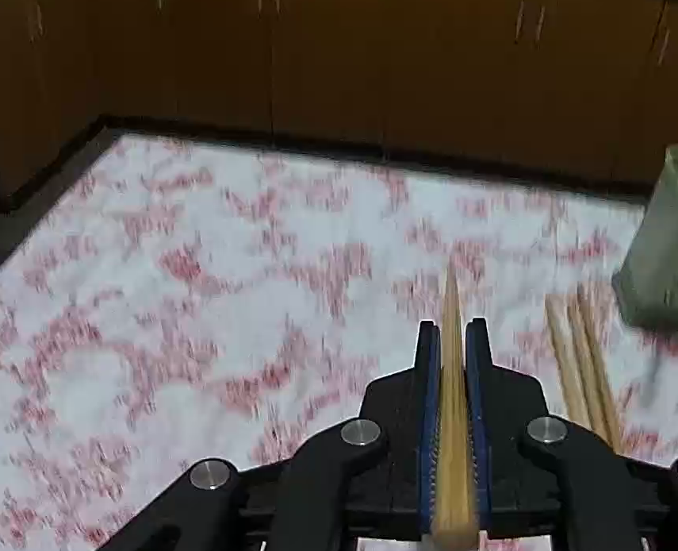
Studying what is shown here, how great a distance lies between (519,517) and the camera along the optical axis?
0.062 meters

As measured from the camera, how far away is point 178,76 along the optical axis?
1530 mm

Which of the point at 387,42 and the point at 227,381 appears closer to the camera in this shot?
the point at 227,381

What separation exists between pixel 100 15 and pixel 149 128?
0.477 m

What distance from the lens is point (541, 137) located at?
4.494ft

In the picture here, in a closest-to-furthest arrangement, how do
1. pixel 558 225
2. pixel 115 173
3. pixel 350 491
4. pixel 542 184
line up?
pixel 350 491 → pixel 558 225 → pixel 115 173 → pixel 542 184

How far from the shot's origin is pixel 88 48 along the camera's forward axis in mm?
1509

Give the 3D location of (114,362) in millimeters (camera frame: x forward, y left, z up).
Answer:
(264, 134, -53)

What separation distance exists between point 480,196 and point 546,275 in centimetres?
9.6

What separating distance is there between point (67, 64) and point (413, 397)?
1836 millimetres

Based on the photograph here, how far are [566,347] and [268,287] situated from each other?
0.613ft

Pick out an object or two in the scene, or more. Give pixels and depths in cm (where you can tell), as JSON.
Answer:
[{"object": "table run brown kitchen cabinets", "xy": [336, 39], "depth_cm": 131.7}, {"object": "wooden chopstick", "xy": [453, 412]}]

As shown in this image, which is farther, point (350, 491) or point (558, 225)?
point (558, 225)

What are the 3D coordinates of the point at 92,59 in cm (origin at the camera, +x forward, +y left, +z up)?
(154.7, 97.4, 74.6)

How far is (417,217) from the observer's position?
35.9cm

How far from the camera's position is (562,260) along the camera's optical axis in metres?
0.323

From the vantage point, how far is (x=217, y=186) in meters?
0.386

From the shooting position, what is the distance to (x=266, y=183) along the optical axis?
1.277ft
